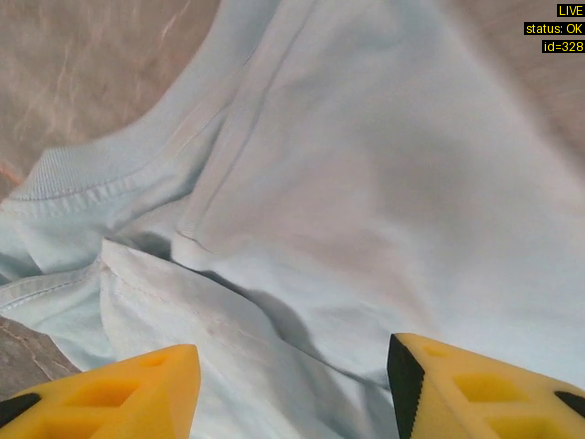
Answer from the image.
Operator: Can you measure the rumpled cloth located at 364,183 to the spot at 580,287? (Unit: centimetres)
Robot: Approximately 9.7 cm.
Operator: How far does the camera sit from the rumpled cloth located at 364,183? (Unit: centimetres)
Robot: Approximately 14.5 cm.
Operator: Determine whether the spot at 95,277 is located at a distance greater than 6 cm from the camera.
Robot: Yes.
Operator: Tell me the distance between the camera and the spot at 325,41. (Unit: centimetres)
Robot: Approximately 13.7 cm.
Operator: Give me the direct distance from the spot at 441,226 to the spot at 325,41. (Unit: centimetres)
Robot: Approximately 8.6 cm.
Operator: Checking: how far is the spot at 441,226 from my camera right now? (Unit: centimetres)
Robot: Approximately 14.6 cm.
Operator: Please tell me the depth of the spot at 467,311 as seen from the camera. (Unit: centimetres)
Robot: Approximately 14.8 cm.
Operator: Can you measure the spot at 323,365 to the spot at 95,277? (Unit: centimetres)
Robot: Approximately 10.3 cm.
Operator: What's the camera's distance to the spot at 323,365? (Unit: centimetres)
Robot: Approximately 15.1 cm.
